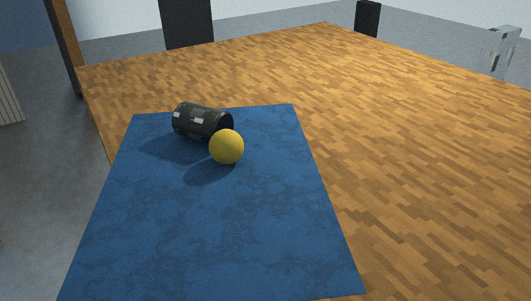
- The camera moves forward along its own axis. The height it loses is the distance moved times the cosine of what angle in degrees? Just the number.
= 56
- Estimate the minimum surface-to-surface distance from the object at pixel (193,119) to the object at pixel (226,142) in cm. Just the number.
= 0.4
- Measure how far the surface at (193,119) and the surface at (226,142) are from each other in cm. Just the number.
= 11.1
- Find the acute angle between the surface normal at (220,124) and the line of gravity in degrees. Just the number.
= 89
